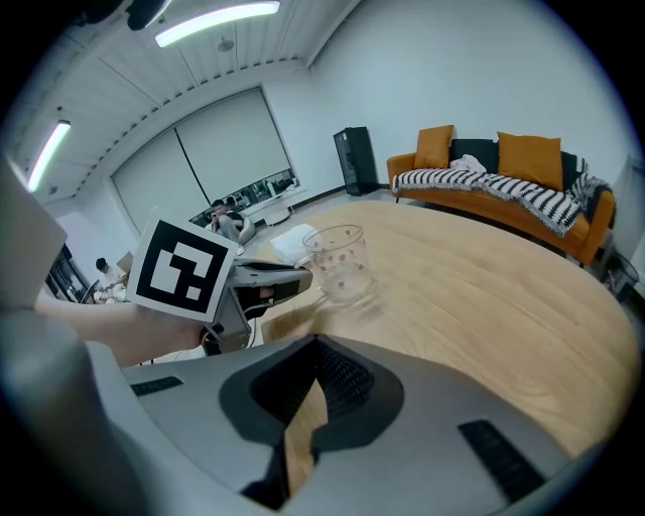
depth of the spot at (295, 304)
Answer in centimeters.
around 24.6 cm
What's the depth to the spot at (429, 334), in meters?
around 0.140 m
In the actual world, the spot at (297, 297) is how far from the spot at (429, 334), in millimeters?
around 202 mm
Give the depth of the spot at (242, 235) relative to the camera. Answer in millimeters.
around 2155 mm
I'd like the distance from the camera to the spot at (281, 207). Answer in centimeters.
around 252.7 cm
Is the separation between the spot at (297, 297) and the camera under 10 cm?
no
